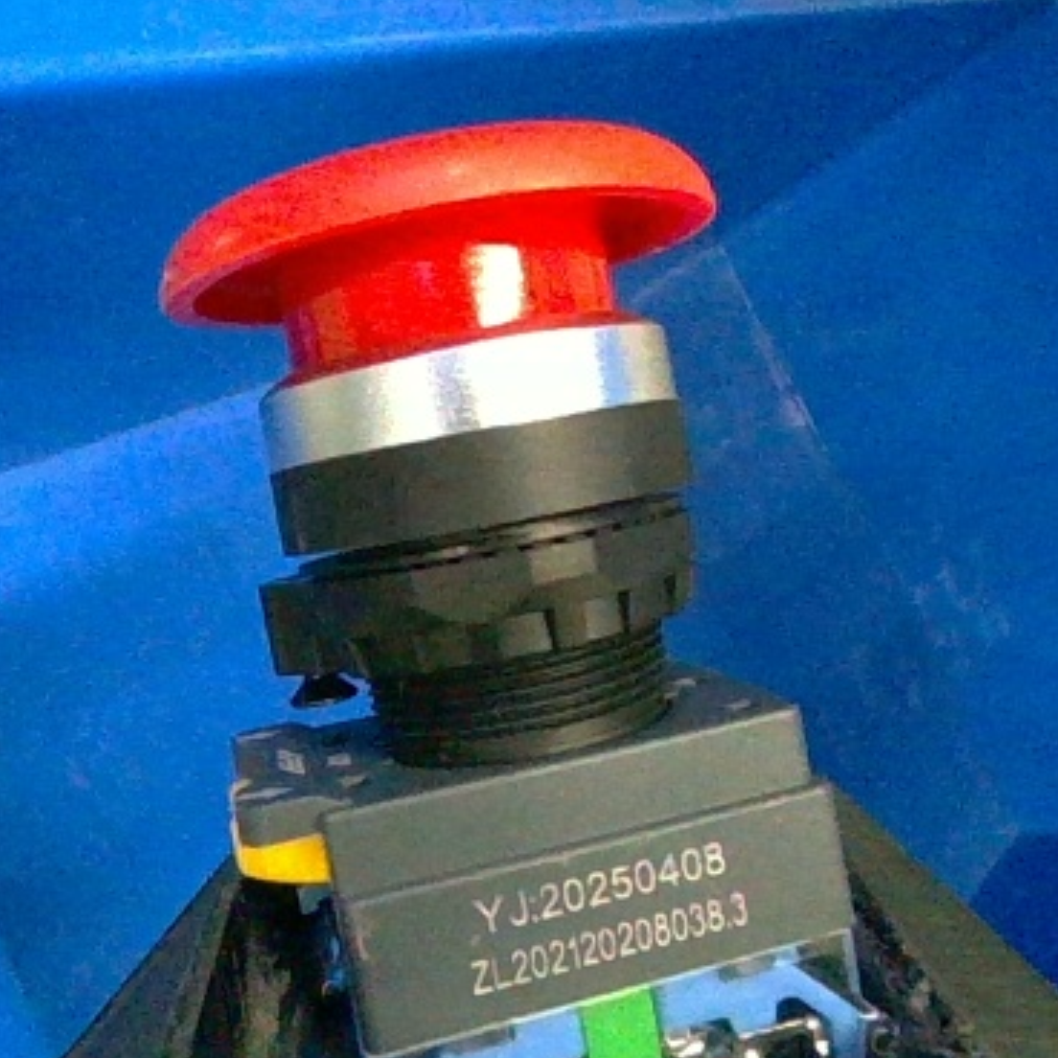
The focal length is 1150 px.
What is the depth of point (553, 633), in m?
0.076
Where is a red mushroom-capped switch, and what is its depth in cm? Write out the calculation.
Location: (481, 231)
Edges: (163, 293), (711, 191)
Size in the image = √((711 - 163)² + (293 - 191)²) = 557 px
Real size ≈ 4.0 cm
Distance = focal length · real size / size in the image = 1150 · 4.0 / 557 = 8.3 cm
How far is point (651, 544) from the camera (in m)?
0.079
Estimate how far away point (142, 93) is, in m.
0.160
